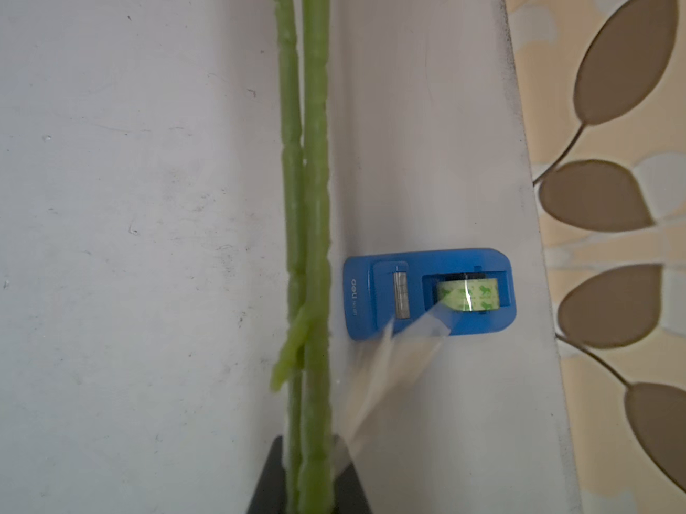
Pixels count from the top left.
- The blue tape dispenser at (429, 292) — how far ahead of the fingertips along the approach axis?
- roughly 133 millimeters
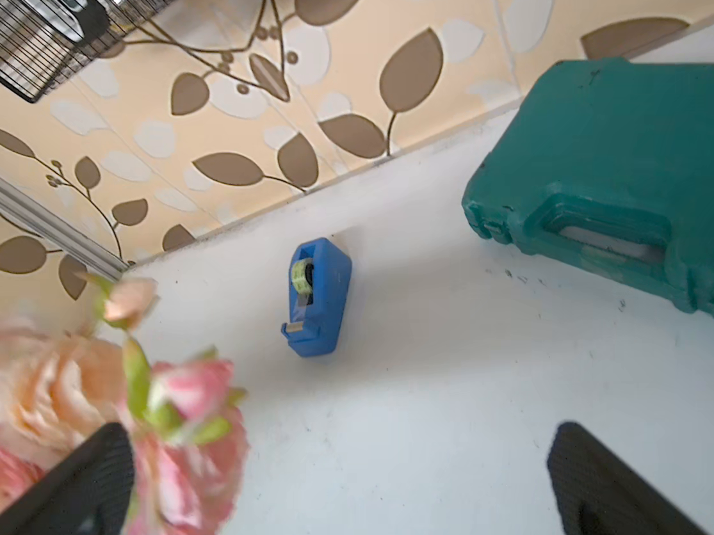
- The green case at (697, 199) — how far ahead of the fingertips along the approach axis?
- roughly 196 millimeters
